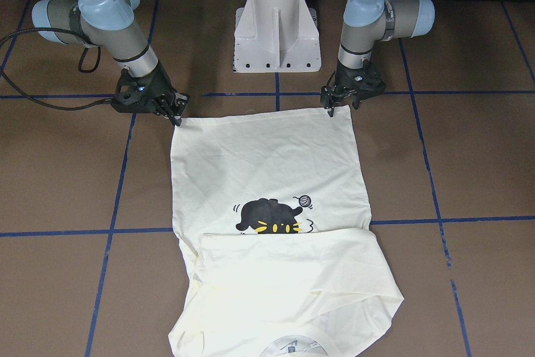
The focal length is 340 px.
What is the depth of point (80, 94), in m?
0.969
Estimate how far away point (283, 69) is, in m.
1.027
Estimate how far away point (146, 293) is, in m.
0.755
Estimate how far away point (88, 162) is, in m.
0.883
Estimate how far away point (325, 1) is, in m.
1.182
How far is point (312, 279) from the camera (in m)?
0.777
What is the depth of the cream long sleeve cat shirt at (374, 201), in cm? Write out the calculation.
Real size ≈ 51.7 cm
Edge pixels: (347, 108), (402, 294)
Size in the image = √((402 − 347)² + (294 − 108)²) = 194 px
Depth = focal length × real size ÷ size in the image = 340 × 51.7 ÷ 194 = 90.6 cm
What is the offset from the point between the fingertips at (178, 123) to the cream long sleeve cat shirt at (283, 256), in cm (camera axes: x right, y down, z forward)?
27.1, 32.2, -7.0
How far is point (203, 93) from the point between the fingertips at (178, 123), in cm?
16.3
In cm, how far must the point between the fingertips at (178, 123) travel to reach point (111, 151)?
19.9
